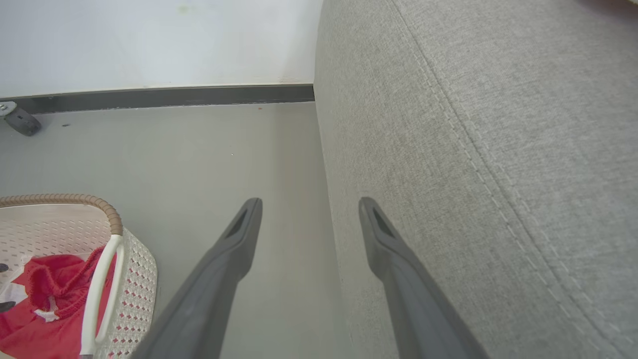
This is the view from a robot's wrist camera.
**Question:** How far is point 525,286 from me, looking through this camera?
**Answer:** 9.0 centimetres

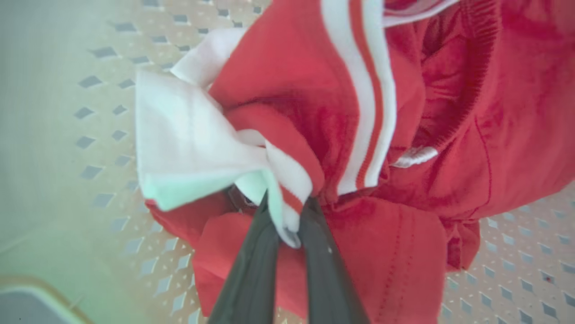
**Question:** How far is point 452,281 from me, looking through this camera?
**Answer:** 13.7 centimetres

